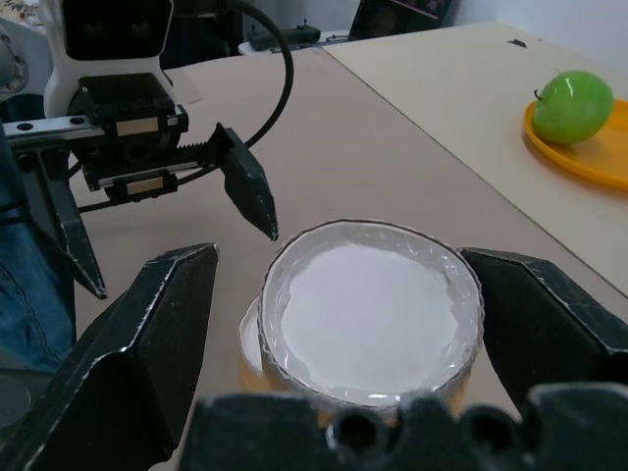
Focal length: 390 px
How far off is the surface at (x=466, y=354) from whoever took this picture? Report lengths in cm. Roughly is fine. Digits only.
8
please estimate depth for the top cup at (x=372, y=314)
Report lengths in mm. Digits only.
96
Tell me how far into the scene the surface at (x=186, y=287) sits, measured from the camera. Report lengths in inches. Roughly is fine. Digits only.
3
